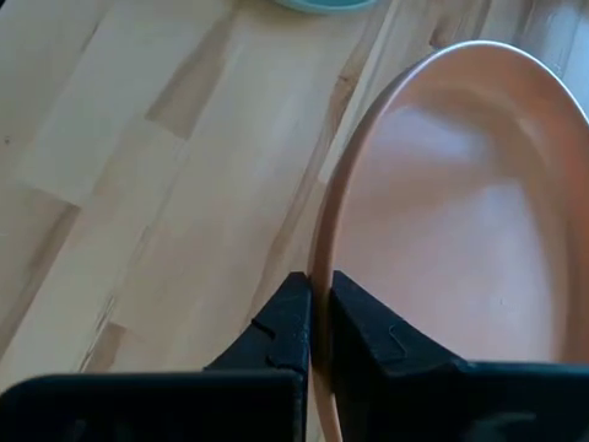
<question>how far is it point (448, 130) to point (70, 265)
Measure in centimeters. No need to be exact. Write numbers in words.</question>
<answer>twenty-two centimetres</answer>
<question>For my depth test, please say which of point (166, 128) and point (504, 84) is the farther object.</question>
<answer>point (166, 128)</answer>
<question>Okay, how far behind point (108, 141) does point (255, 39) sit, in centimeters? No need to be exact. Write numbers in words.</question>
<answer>four centimetres</answer>
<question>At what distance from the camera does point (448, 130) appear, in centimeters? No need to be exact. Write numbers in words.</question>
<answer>fifteen centimetres</answer>
